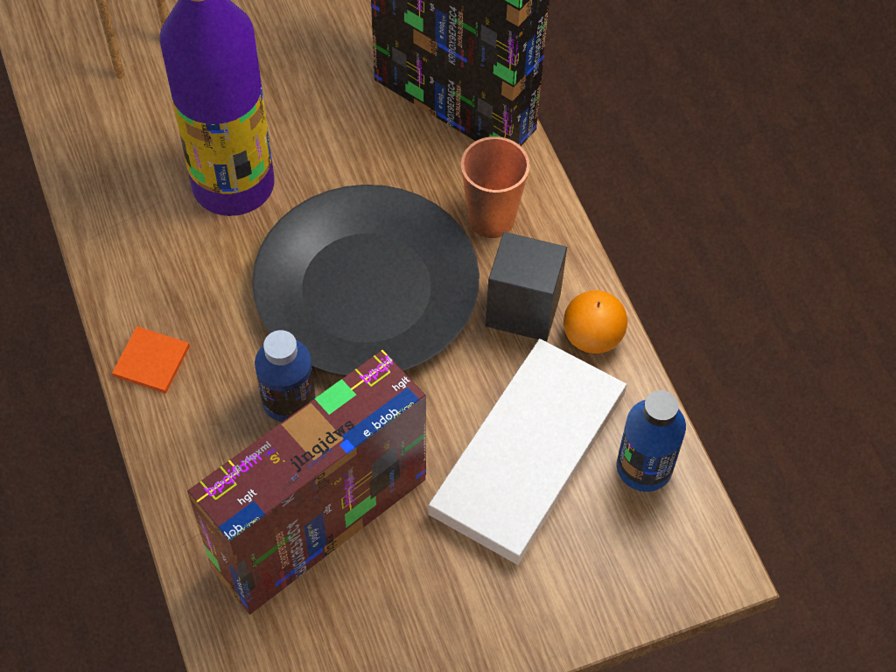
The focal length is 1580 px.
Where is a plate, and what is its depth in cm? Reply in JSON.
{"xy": [367, 276], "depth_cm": 161.6}
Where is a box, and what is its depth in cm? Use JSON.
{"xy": [527, 451], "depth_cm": 149.7}
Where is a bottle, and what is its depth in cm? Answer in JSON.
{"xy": [651, 442], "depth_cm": 142.4}
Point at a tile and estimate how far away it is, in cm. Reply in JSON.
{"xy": [150, 360], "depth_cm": 156.0}
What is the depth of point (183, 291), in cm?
160.9
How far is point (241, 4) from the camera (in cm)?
180.3
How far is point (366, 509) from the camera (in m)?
1.452
